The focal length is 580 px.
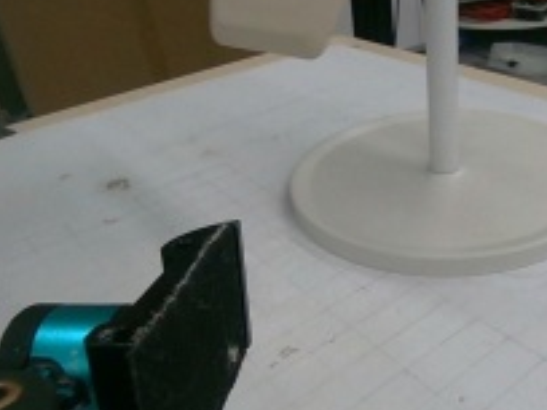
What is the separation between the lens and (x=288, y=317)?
0.292 meters

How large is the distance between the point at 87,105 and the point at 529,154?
44.7cm

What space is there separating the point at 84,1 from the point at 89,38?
0.320ft

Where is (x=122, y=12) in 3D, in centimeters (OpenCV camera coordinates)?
(-41.4, -54.4, 179.1)

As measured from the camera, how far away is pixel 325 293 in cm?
30.4

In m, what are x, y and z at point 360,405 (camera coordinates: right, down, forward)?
(0.036, 0.083, 0.235)

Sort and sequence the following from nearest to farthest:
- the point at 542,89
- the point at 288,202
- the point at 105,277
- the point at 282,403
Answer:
the point at 282,403
the point at 105,277
the point at 288,202
the point at 542,89

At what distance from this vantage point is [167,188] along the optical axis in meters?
0.441

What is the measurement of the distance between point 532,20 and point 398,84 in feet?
8.333

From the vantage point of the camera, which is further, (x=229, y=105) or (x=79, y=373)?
(x=229, y=105)

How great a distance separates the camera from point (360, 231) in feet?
1.077

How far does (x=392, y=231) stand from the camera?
0.323m

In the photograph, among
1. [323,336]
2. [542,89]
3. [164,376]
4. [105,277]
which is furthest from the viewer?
[542,89]

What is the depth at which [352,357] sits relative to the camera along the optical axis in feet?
0.850

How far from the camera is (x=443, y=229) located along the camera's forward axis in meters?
0.316

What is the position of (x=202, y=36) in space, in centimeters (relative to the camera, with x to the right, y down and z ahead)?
(-21.1, -53.2, 194.8)

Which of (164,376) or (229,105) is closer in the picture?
(164,376)

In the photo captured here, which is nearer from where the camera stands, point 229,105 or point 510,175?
point 510,175

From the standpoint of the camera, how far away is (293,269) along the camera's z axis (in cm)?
32.8

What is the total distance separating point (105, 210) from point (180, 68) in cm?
158.3

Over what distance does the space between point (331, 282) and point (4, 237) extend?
0.748ft

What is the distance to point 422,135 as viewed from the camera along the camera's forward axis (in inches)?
16.87
